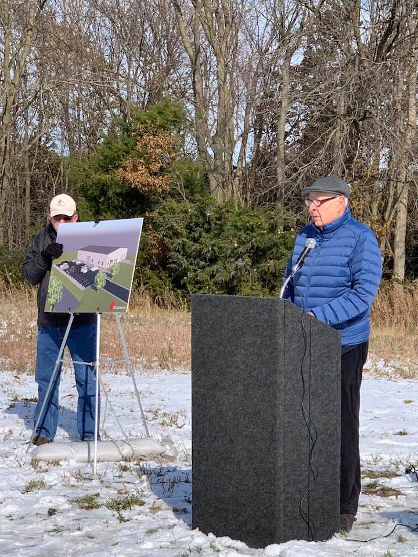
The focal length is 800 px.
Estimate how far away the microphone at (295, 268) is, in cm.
412.5
